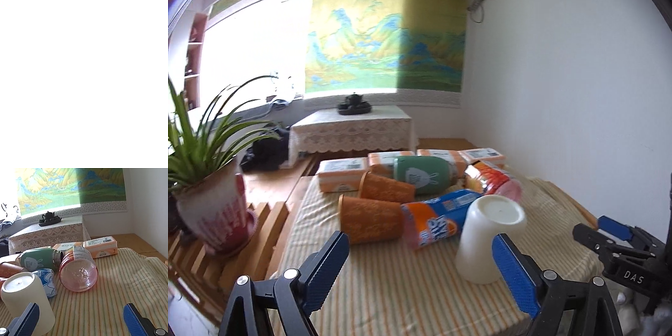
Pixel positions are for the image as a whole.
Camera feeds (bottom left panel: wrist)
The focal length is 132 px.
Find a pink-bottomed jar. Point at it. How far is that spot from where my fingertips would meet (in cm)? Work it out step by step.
Where the fingertips would meet: pixel (81, 304), depth: about 12.9 cm
Pink-bottomed jar: pixel (79, 273), depth: about 26.9 cm
Ahead = object depth - fingertip depth = 26.9 - 12.9 = 14.0 cm
Right of the fingertips: about -0.4 cm
Down from the fingertips: about -2.7 cm
Straight-line distance = sqrt(ahead^2 + right^2 + down^2) = sqrt(14.0^2 + (-0.4)^2 + (-2.7)^2) = 14.3 cm
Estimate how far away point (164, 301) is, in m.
0.216
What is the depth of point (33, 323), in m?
0.095
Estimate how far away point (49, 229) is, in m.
1.068
